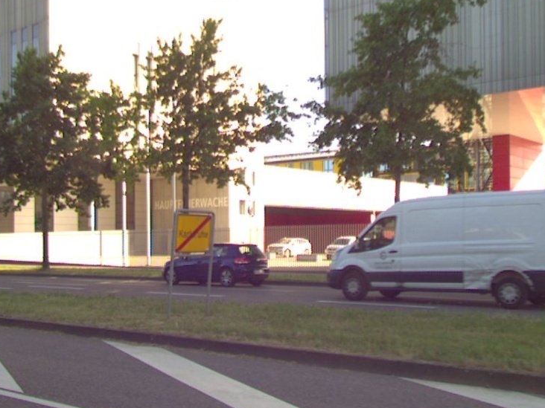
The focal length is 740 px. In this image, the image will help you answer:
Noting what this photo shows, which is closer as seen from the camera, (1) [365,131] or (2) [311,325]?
(2) [311,325]

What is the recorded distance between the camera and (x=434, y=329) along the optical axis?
388 inches

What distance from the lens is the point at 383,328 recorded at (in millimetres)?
9678

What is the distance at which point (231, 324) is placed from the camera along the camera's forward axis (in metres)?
10.5

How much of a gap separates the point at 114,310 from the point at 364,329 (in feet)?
16.4

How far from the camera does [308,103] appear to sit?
2426 cm

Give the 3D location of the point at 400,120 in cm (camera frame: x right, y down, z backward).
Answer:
(432, -275, -2572)

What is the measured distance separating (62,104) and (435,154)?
21.2 metres

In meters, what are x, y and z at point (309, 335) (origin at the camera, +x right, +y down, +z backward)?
(0.44, 1.56, -9.06)

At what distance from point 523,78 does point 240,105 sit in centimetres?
1096

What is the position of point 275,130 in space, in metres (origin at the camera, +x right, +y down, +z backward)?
(0.07, -2.95, -30.87)

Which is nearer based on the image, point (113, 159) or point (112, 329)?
point (112, 329)

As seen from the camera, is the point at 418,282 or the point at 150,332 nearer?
the point at 150,332

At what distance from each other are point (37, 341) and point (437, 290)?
30.7ft

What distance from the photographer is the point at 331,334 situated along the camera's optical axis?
9020mm

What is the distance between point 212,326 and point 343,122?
1653cm

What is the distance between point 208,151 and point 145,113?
3.29m

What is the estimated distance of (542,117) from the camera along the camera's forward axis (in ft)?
118

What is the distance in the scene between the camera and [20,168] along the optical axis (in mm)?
37407

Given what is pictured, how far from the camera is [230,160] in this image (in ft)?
102

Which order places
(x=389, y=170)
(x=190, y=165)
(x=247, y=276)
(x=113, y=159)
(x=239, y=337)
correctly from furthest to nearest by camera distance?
1. (x=113, y=159)
2. (x=190, y=165)
3. (x=389, y=170)
4. (x=247, y=276)
5. (x=239, y=337)

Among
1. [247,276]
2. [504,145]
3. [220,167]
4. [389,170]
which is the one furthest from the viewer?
[504,145]

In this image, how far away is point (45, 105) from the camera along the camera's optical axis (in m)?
34.5
